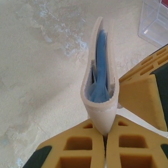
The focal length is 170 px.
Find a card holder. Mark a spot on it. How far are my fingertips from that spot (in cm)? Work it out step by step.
Where the fingertips would meet: at (104, 124), depth ~ 9.4 cm
Card holder: at (111, 68), depth ~ 8.0 cm
Forward = object depth - fingertip depth = 8.0 - 9.4 = -1.4 cm
Right of the fingertips ~ 0.3 cm
Down from the fingertips ~ -3.1 cm
Total distance = sqrt(forward**2 + right**2 + down**2) = sqrt((-1.4)**2 + 0.3**2 + (-3.1)**2) = 3.4 cm
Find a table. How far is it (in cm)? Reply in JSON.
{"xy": [23, 46], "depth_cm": 21.8}
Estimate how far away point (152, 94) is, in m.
0.09
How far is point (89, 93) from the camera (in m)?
0.07
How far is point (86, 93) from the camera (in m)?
0.07
